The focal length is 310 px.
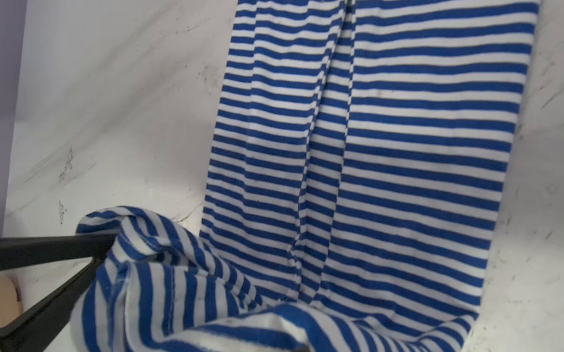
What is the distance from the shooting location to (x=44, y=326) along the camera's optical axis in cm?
15.7

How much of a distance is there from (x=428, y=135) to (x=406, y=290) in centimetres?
8.5

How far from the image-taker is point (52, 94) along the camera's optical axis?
0.443m

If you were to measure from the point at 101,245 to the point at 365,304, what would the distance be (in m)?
0.155

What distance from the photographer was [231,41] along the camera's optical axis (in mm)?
264

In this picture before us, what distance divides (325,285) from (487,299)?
0.309 ft

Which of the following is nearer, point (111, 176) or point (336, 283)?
point (336, 283)

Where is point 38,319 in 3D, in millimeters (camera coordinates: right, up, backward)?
(-113, -63, -155)

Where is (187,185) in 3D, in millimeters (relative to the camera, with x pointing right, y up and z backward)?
(-81, -8, -284)

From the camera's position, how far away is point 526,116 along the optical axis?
0.480 feet

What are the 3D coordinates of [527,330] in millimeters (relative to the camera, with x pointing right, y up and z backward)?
(122, -71, -138)

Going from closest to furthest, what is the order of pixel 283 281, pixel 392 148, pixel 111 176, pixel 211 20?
1. pixel 392 148
2. pixel 283 281
3. pixel 211 20
4. pixel 111 176

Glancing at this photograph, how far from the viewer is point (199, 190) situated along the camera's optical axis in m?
0.274

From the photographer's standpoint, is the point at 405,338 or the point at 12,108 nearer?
the point at 405,338

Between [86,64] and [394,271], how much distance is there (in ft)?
1.340

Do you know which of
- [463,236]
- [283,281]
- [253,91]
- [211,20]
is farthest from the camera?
[211,20]

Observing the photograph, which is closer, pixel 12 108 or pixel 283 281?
pixel 283 281

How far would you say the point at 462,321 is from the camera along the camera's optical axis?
0.503 ft

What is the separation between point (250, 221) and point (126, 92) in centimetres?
20.7

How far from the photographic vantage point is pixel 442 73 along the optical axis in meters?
0.171

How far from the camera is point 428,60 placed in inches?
6.91

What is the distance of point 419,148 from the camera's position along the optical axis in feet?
0.572

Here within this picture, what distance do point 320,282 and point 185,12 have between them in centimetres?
25.4
